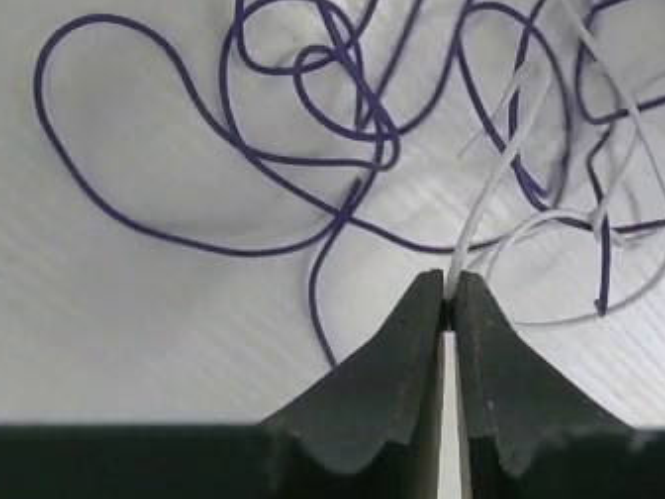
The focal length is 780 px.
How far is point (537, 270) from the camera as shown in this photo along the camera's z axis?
0.224 m

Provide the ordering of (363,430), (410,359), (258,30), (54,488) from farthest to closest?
1. (258,30)
2. (410,359)
3. (363,430)
4. (54,488)

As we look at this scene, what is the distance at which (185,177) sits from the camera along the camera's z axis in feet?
0.668

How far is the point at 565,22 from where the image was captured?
0.203m

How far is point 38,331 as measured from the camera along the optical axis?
211 mm

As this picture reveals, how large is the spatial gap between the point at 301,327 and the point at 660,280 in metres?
0.110

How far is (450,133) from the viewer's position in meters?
0.208

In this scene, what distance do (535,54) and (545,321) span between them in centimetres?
8.0

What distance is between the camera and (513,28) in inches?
7.94

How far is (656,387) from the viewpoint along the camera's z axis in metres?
0.242

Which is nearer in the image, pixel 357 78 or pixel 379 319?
pixel 357 78

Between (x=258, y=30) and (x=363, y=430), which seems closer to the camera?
(x=363, y=430)

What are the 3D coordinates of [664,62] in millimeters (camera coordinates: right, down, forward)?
(95, -54, 209)

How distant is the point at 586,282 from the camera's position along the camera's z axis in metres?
0.227

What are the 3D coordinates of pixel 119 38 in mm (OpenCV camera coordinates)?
(-50, -50, 192)

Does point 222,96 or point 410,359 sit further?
point 222,96

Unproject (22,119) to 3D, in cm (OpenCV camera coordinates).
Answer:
(-7.2, -3.1, 19.5)

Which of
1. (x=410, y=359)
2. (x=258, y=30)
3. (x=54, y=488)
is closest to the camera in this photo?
(x=54, y=488)

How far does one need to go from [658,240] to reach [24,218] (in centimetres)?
17.5

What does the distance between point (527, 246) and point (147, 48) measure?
0.115 metres

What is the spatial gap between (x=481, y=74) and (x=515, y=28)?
1.5 centimetres

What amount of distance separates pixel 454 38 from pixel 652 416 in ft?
0.459

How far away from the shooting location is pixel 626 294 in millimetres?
230
